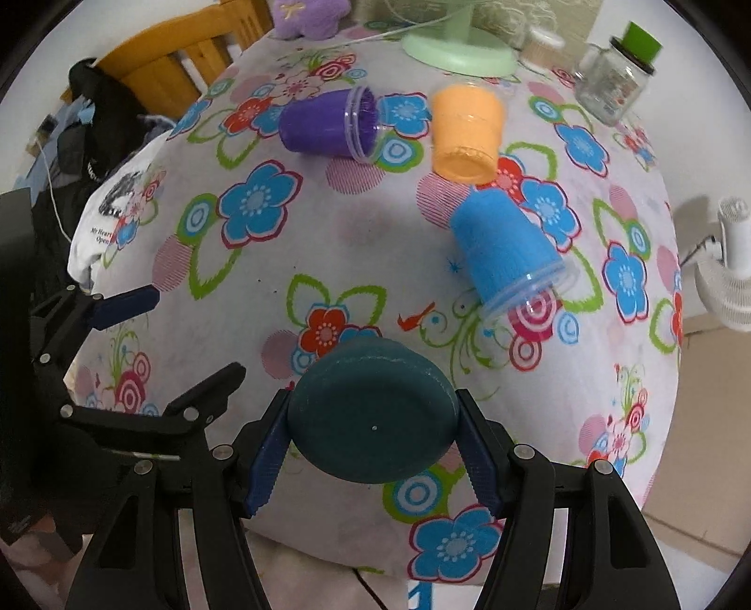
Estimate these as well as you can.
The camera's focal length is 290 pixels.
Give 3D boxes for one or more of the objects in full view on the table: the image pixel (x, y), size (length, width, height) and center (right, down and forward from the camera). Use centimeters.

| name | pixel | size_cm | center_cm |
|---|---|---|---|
| blue plastic cup | [509, 260] | [8.2, 4.9, 7.1] | [8.2, -3.6, 18.3] |
| orange plastic cup | [469, 119] | [7.4, 6.0, 6.8] | [7.5, -14.4, 20.8] |
| purple plastic cup | [342, 123] | [8.3, 7.7, 7.1] | [-3.7, -16.3, 21.5] |

